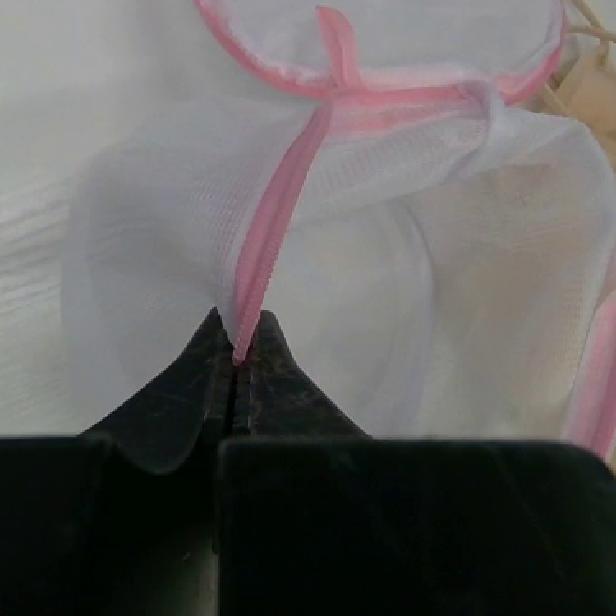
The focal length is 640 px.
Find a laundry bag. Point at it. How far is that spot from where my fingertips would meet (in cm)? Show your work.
Where the fingertips would meet: at (243, 319), depth: about 14.9 cm
Laundry bag: at (422, 227), depth: about 26.9 cm
Forward = object depth - fingertip depth = 26.9 - 14.9 = 12.0 cm
Right of the fingertips: about 7.0 cm
Down from the fingertips: about -2.5 cm
Straight-line distance = sqrt(forward^2 + right^2 + down^2) = sqrt(12.0^2 + 7.0^2 + (-2.5)^2) = 14.1 cm
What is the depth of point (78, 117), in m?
0.253
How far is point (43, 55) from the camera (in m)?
0.250
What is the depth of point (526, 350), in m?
0.219
